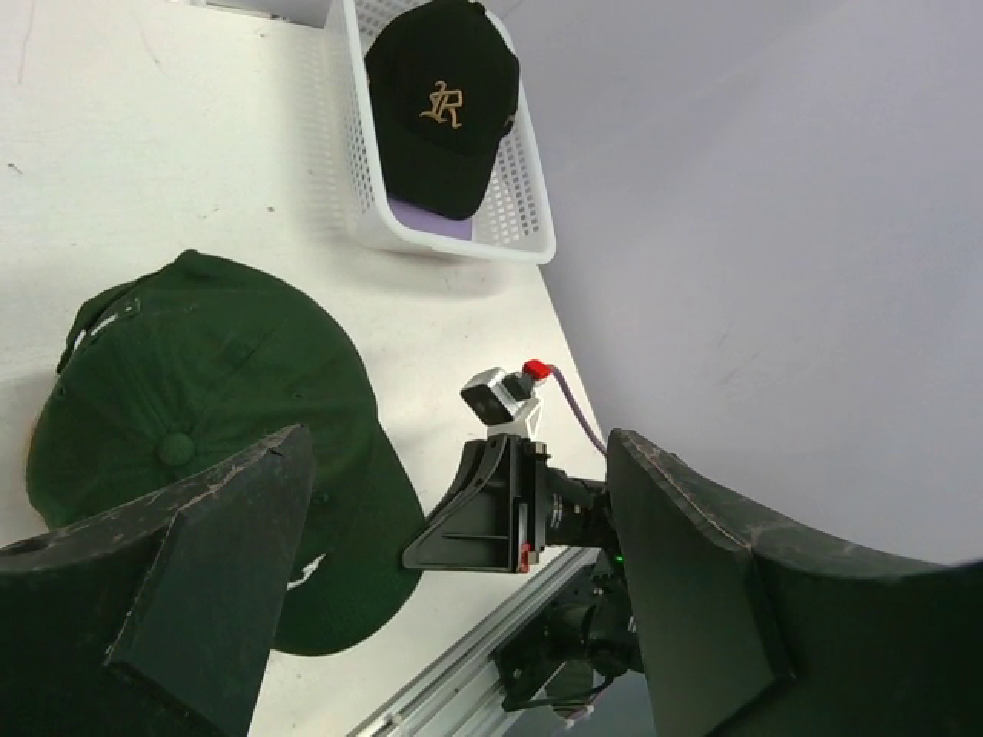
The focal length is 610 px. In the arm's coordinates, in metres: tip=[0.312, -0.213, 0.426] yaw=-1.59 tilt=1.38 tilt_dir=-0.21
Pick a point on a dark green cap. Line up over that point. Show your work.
Dark green cap: at (192, 360)
Spot straight below the gripper: (75, 564)
Gap right in the image ≈ -0.018 m, after correcting for the viewing angle (in raw pixels, the point is right of the landing spot)
Gap up in the image ≈ 0.073 m
Image right, in the arm's axes = (cos(yaw), sin(yaw)) = (cos(-1.59), sin(-1.59)) = (-0.019, -1.000)
Image up, in the arm's axes = (-sin(yaw), cos(yaw)) = (1.000, -0.019)
Move = gap right · image right + gap up · image up = -0.018 · (-0.019, -1.000) + 0.073 · (1.000, -0.019) = (0.073, 0.017) m
Goal = tip + move = (0.312, -0.213) + (0.073, 0.017) = (0.385, -0.196) m
Distance to move = √(0.073² + 0.017²) = 0.075 m
Lined up to begin with (within 0.02 m)? 0.075 ≥ 0.02, so no
